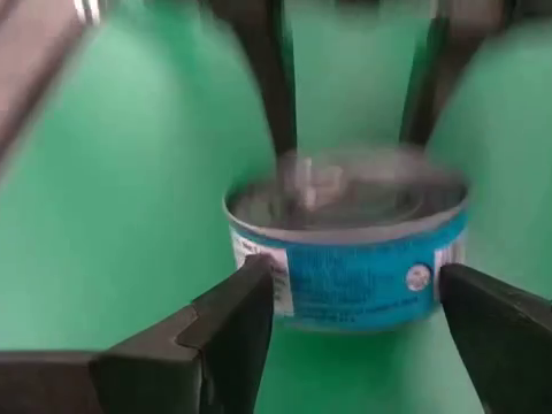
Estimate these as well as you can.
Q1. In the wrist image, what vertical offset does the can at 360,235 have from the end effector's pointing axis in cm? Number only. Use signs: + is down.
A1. -1.4

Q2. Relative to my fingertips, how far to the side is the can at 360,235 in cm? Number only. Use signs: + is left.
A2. +0.1

